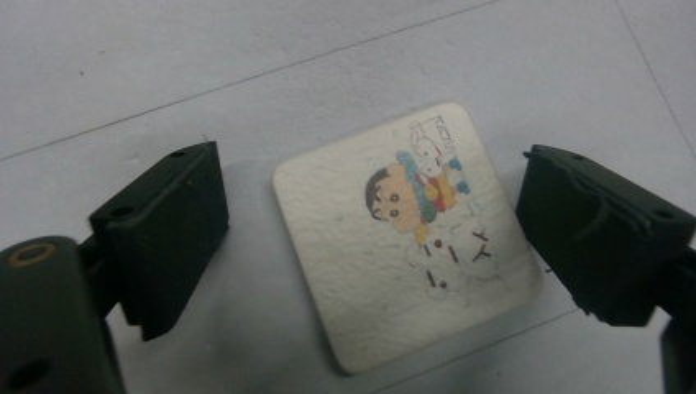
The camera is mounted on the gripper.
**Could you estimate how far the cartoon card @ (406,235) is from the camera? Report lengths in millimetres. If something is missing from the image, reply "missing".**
94 mm

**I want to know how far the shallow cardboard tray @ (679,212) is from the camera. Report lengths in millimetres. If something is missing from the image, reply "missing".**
missing

